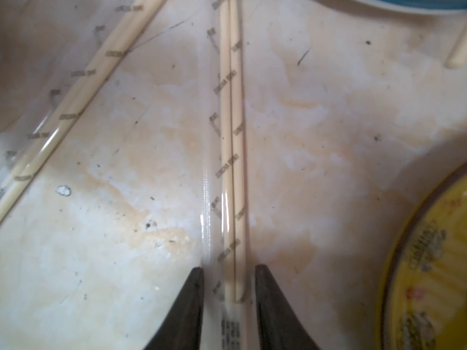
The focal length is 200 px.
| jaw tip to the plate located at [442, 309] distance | 9.8 centimeters |
